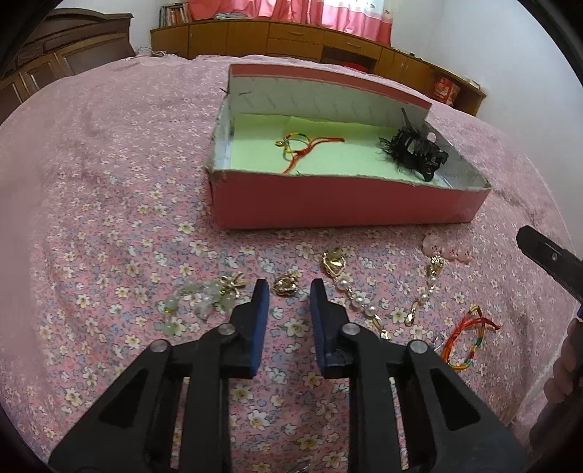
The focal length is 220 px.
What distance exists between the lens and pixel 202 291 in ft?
0.403

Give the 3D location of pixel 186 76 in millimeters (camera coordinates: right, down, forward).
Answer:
(-220, -339, 363)

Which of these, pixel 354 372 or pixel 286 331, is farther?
pixel 286 331

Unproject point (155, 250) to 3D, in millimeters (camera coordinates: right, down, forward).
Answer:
(-88, 12, 131)

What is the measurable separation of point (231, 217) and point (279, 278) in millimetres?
49

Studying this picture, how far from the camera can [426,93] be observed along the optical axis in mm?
1601

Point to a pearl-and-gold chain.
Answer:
(361, 298)

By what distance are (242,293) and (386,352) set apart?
87mm

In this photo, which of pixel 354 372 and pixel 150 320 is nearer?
pixel 354 372

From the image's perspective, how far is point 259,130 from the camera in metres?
0.244

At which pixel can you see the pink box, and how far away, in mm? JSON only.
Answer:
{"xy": [328, 207], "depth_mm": 144}

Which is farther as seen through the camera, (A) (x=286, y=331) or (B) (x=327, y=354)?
(A) (x=286, y=331)

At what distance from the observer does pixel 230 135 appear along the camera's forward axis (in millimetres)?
235

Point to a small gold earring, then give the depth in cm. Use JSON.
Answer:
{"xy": [286, 286], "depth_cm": 13.3}

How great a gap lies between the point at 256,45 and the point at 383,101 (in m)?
2.039

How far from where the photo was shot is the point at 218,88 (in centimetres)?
32.7

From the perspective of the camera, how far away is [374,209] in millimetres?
150

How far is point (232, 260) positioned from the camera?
0.453ft

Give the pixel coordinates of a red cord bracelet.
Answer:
(306,146)

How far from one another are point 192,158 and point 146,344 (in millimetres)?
169

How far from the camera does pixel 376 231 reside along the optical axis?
172 mm
